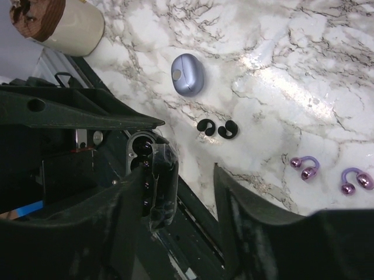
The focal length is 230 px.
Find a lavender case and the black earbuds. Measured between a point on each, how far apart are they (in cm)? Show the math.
Lavender case: at (187, 75), depth ≈ 32.5 cm
Black earbuds: at (205, 125), depth ≈ 32.5 cm
Difference across the image ≈ 7.5 cm
Depth difference = 32.5 − 32.5 = 0.0 cm
Distance = √(difference across the image² + depth difference²) = √(7.5² + 0.0²) = 7.5 cm
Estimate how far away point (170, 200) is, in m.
0.15
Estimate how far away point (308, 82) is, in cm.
26.3
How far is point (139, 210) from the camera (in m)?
0.13
